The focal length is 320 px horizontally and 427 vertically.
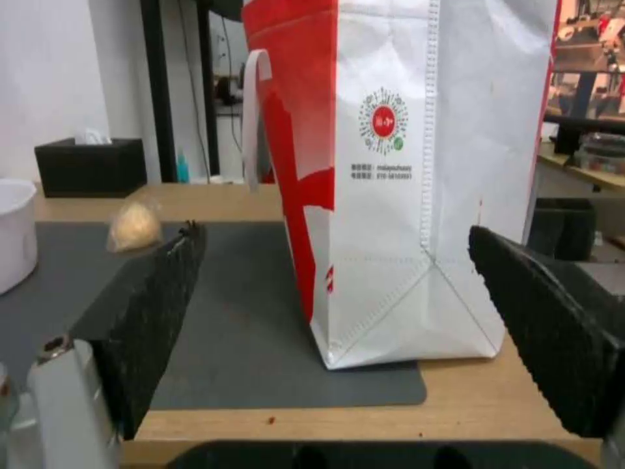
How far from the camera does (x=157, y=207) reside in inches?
28.65

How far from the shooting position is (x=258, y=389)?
12.65 inches

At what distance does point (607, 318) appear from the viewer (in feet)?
0.24

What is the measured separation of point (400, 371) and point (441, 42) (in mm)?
252

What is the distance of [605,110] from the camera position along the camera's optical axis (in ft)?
3.50

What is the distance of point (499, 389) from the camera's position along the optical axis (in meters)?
0.33

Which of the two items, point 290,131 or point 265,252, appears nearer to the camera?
point 290,131

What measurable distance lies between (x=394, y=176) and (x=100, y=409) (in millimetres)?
271

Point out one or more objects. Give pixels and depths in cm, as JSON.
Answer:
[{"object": "round red logo", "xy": [385, 121], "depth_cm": 29.2}]

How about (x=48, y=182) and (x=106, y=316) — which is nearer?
(x=106, y=316)

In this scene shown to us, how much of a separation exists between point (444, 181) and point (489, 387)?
0.17 m

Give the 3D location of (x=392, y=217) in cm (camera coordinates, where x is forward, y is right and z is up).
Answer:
(30.5, 7.5, 1.1)

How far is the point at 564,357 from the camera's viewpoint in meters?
0.08

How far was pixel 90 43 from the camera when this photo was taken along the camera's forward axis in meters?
0.80

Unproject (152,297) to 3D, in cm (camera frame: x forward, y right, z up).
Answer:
(8.6, -4.5, -1.3)

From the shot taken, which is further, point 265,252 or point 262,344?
point 265,252

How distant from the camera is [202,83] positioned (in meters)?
1.48
